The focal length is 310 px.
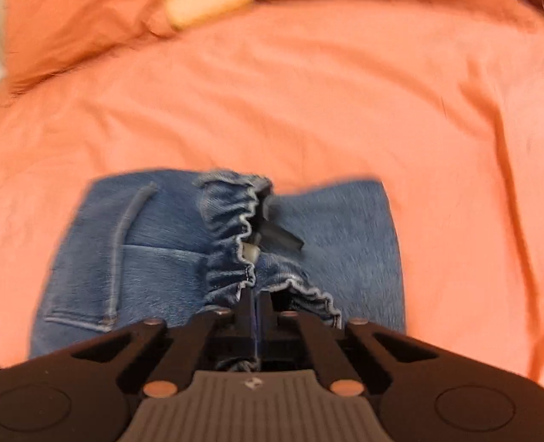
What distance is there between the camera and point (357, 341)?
0.260ft

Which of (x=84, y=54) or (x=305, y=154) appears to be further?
(x=84, y=54)

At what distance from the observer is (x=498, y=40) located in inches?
16.18

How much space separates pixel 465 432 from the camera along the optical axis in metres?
0.039

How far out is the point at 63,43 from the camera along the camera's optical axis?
591 millimetres

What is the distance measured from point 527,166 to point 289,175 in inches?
12.11

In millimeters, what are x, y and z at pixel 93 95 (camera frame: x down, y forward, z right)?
(-265, 550, -373)

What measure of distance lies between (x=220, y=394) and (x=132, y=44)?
76.9cm

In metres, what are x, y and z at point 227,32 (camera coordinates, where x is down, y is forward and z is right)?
(-0.370, 0.537, -0.084)

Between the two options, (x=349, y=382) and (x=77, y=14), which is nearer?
(x=349, y=382)

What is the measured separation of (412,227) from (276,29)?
43.2 cm

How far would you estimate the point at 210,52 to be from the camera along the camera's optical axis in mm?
513

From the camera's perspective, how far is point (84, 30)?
570mm

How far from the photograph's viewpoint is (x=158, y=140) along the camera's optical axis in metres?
0.434

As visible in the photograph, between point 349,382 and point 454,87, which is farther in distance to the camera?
point 454,87

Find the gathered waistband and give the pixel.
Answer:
(233, 228)

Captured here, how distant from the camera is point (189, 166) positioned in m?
0.397

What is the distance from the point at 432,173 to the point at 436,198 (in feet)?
0.112
